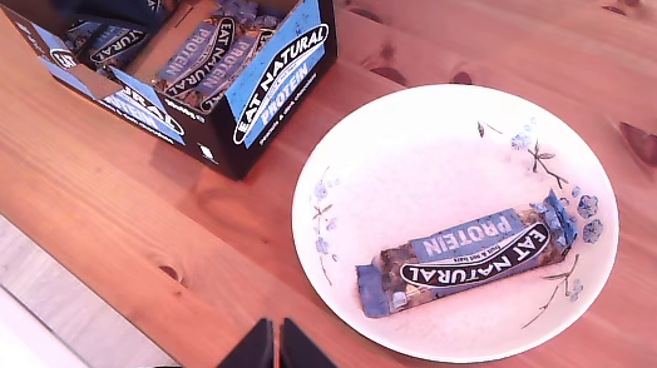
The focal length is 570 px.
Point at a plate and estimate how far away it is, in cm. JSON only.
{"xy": [429, 158], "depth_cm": 40.4}
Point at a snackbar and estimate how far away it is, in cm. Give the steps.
Pixel: (510, 242)
Endpoints: (359, 295), (571, 220)
Size in pixels = sqrt((571 - 359)**2 + (295 - 220)**2) = 225 px
Real size ~ 13.3 cm
Distance from the camera = focal length * real size / size in pixels = 570 * 13.3 / 225 = 33.7 cm
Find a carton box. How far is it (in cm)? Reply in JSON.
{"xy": [226, 138], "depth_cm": 38.6}
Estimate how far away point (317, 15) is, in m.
0.404
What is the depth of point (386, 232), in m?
0.385
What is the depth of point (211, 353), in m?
0.380
